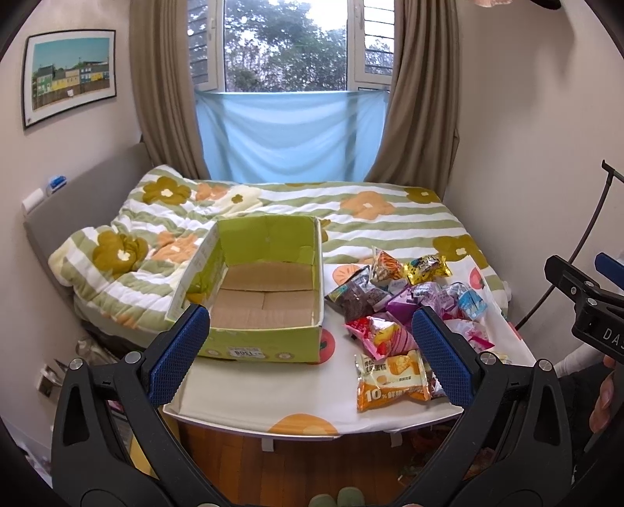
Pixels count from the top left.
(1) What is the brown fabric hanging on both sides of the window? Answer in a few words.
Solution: A pair of curtains
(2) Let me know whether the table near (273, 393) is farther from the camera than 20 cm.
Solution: Yes.
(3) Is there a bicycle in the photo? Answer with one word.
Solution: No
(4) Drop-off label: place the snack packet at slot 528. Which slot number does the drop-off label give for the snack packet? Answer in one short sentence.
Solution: The label gives slot 528.
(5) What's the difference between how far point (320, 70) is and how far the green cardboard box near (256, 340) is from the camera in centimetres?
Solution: 106.2
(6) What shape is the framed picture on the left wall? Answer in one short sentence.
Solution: The framed picture is rectangular.
